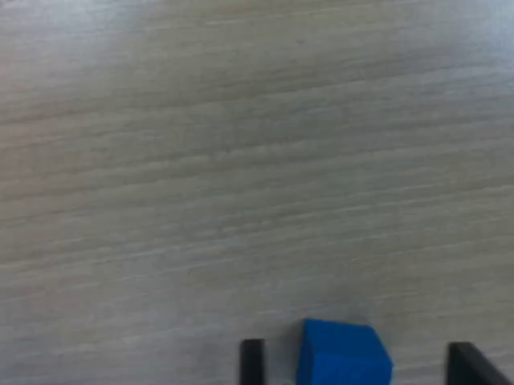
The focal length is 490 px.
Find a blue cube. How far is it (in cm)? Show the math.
Pixel: (341, 353)
Edge pixels: (300, 352), (385, 352)
Size in pixels = 385 - 300 = 85 px
Physical size ≈ 2.9 cm
Distance from the camera = focal length · physical size / size in pixels = 490 · 2.9 / 85 = 16.7 cm
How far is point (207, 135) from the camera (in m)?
0.165
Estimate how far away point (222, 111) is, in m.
0.164
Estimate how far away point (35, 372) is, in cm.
17.6
